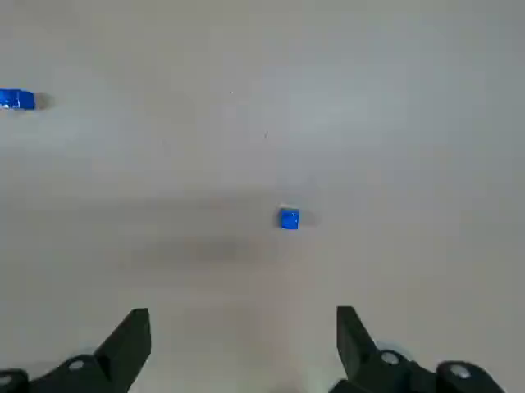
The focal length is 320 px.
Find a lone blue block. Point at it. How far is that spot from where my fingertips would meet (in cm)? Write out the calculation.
Where the fingertips would meet: pixel (246, 308), depth ≈ 15.6 cm
Lone blue block: pixel (288, 219), depth ≈ 57.4 cm
Forward = object depth - fingertip depth = 57.4 - 15.6 = 41.8 cm
Right of the fingertips ≈ 5.3 cm
Down from the fingertips ≈ -1.7 cm
Total distance = √(forward² + right² + down²) = √(41.8² + 5.3² + (-1.7)²) = 42.2 cm
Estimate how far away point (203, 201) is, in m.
0.614
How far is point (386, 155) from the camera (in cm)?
58.6
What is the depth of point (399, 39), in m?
0.554
